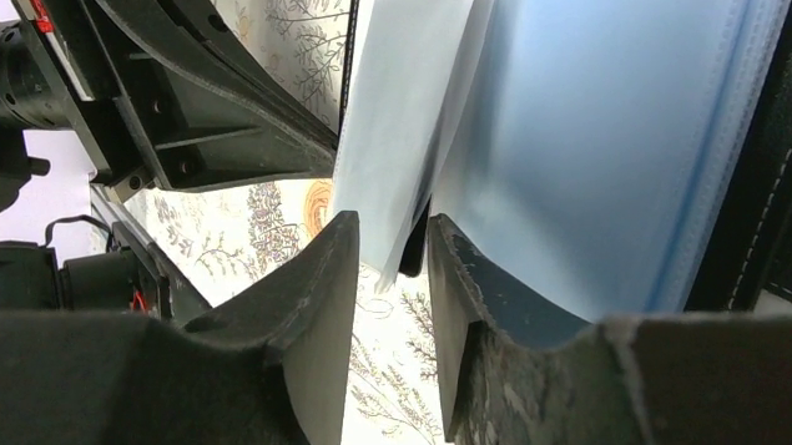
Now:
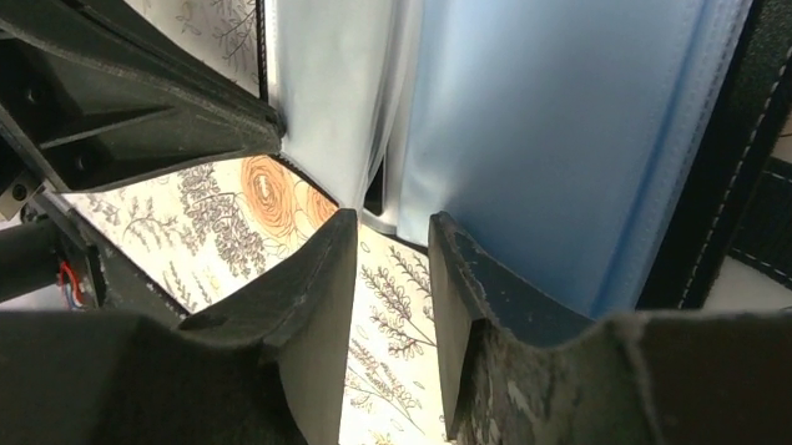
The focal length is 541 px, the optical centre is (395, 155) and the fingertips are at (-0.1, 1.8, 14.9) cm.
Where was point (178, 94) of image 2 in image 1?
[264, 116]
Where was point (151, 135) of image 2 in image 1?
[239, 150]
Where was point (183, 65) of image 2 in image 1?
[272, 94]
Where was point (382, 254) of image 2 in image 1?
[422, 279]
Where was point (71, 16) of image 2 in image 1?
[195, 46]
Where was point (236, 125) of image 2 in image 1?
[306, 148]
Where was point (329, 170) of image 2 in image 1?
[382, 208]
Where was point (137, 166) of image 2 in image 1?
[226, 175]
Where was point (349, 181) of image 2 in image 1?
[397, 220]
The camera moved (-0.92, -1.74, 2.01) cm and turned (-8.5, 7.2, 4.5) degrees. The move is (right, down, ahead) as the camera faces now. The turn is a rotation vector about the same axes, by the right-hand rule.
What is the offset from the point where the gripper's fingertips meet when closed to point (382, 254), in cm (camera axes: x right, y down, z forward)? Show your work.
Match in image 1: (422, 279)
Lens distortion: small
With the camera's turn undone = (422, 279) rotated by (8.5, -7.2, -4.5) degrees = (360, 197)
Shift in y = 197 - 254 = -57 px
Pixels from centre = 197 - 155 = 42 px
Depth = (focal length * move down - pixels from centre * move ahead) / shift = (541 * (-1.74) - 42 * 2.01) / (-57) = (-941.34 - 84.42) / (-57) = -1025.76 / (-57) = 18.0 cm
Right of the camera = (x - centre x) * depth / focal length = (382 - 395) * 18.0 / 541 = -0.4 cm
Down from the camera = (y - centre y) * depth / focal length = (254 - 155) * 18.0 / 541 = 3.3 cm
From the fingertips = (right, down, depth) - fingertips = (-0.4, 3.3, 18.0) - (-0.1, 1.8, 14.9) = (-0.3, 1.5, 3.1) cm
Is that point where the fingertips would close? no
